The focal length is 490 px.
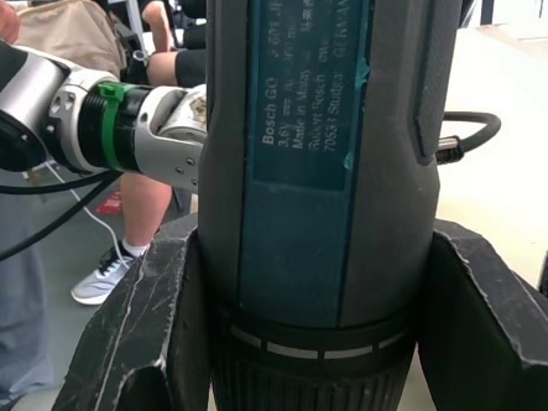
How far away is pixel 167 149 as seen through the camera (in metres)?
0.273

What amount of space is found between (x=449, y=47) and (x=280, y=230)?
0.033 m

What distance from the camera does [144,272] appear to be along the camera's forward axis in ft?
0.234

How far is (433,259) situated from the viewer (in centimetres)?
7.8

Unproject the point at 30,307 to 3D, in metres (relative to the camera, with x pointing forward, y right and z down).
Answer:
(0.865, -0.424, 0.177)

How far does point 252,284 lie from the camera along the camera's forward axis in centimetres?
7.3

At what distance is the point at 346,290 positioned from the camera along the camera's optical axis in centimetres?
7.0

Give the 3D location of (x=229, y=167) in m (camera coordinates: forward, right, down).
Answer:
(0.068, -0.006, -0.005)

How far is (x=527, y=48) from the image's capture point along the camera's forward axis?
60.6cm

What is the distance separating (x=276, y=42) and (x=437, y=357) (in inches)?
2.14

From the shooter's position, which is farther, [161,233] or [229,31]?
[161,233]

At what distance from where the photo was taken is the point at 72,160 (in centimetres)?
29.8

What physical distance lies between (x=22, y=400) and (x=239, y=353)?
1.149 ft

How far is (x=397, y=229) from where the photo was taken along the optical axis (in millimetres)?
68

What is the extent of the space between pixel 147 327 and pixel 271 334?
21 millimetres

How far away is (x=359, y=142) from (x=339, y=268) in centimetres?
1.8

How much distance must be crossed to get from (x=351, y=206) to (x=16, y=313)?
3.022 feet

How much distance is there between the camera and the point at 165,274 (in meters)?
0.070

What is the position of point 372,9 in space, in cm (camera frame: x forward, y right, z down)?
(5.7, 1.2, -2.3)
